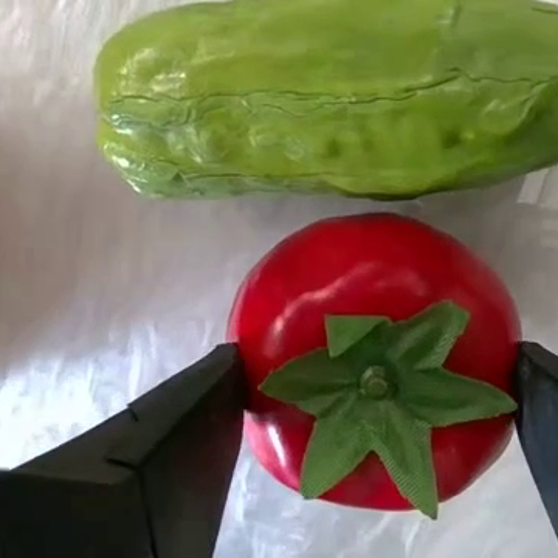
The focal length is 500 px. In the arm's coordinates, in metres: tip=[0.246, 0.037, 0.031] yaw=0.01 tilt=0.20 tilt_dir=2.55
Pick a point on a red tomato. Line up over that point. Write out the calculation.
Red tomato: pixel (378, 341)
Spot straight below the gripper: (381, 370)
Error right in the image ≈ 0.001 m
Error up in the image ≈ 0.013 m
Image right, in the arm's axes = (cos(yaw), sin(yaw)) = (cos(0.01), sin(0.01)) = (1.000, 0.010)
Image up, in the arm's axes = (-sin(yaw), cos(yaw)) = (-0.010, 1.000)
Move = error right * image right + error up * image up = 0.001 * (1.000, 0.010) + 0.013 * (-0.010, 1.000) = (0.001, 0.013) m
Goal = tip + move = (0.246, 0.037) + (0.001, 0.013) = (0.247, 0.050) m
Length of the move = sqrt(0.001^2 + 0.013^2) = 0.013 m
Lined up before moving (within 0.02 m)? 0.013 < 0.02, so yes
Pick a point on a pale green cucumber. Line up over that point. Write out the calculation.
Pale green cucumber: pixel (378, 99)
Spot straight below the gripper: (381, 370)
Error right in the image ≈ 0.000 m
Error up in the image ≈ 0.054 m
Image right, in the arm's axes = (cos(yaw), sin(yaw)) = (cos(0.01), sin(0.01)) = (1.000, 0.010)
Image up, in the arm's axes = (-sin(yaw), cos(yaw)) = (-0.010, 1.000)
Move = error right * image right + error up * image up = 0.000 * (1.000, 0.010) + 0.054 * (-0.010, 1.000) = (-0.001, 0.054) m
Goal = tip + move = (0.246, 0.037) + (-0.001, 0.054) = (0.245, 0.091) m
Length of the move = sqrt((-0.001)^2 + 0.054^2) = 0.054 m
Lined up before moving (within 0.02 m)? 0.054 >= 0.02, so no
